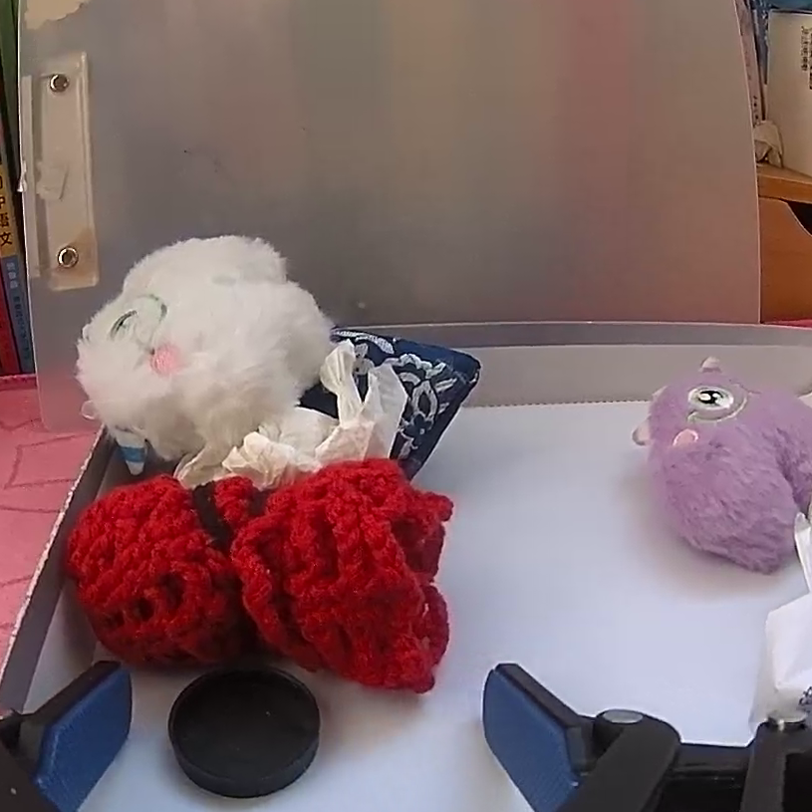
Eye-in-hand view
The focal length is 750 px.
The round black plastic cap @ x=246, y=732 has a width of 3 centimetres.
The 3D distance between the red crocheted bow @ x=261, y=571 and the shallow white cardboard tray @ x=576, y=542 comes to 11 centimetres.
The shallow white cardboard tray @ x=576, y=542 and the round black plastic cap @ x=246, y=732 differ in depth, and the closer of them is the round black plastic cap.
